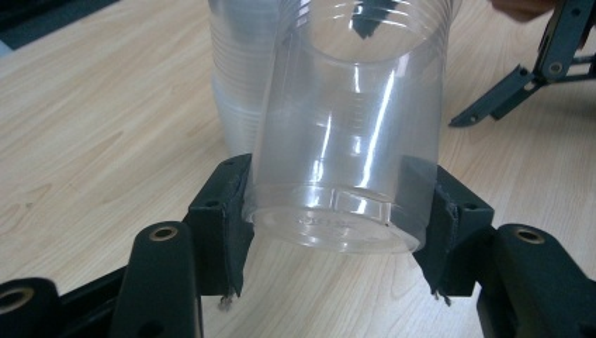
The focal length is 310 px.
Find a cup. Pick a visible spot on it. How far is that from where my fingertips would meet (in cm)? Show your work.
Where the fingertips would meet: pixel (324, 189), depth ≈ 11.4 cm
Cup: pixel (340, 186), depth ≈ 7.1 cm
Forward = object depth - fingertip depth = 7.1 - 11.4 = -4.3 cm
Right of the fingertips ≈ 0.0 cm
Down from the fingertips ≈ -0.3 cm
Straight-line distance = √(forward² + right² + down²) = √((-4.3)² + 0.0² + (-0.3)²) = 4.3 cm
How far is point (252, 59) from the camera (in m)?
0.160
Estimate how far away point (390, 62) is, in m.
0.076
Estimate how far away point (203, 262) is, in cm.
7.6
